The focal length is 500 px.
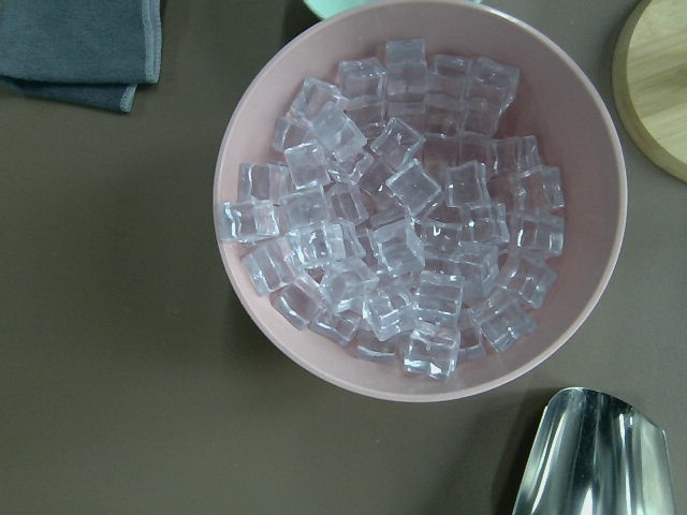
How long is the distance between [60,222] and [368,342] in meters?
0.25

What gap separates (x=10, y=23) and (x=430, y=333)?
38.0 centimetres

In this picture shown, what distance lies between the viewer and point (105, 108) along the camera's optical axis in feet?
1.22

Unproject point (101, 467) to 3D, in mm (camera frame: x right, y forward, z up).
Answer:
(-175, 355, -152)

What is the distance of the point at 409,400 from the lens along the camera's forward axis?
9.41 inches

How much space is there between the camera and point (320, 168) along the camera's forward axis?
10.82 inches

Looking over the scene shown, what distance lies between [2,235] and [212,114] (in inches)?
7.28

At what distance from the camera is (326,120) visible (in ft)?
0.91

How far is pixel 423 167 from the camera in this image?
308 mm

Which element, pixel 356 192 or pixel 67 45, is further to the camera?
pixel 67 45

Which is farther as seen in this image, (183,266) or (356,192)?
(183,266)

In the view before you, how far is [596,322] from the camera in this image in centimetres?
32.5

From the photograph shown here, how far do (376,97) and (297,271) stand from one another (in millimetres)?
114

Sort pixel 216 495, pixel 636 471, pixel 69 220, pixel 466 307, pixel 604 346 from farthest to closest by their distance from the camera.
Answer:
1. pixel 69 220
2. pixel 216 495
3. pixel 604 346
4. pixel 636 471
5. pixel 466 307

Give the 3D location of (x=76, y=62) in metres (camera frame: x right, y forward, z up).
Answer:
(-0.197, 0.364, 0.142)

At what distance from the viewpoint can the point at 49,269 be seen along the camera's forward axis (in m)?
0.37

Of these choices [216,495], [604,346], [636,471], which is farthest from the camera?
[216,495]

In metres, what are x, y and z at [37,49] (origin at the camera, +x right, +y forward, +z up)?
(-0.228, 0.366, 0.153)

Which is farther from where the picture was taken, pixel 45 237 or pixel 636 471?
pixel 45 237

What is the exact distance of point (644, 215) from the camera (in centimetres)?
32.6

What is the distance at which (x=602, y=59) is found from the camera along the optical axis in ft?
1.10

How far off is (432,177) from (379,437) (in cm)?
17.7

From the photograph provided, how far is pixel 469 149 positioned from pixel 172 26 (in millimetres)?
240
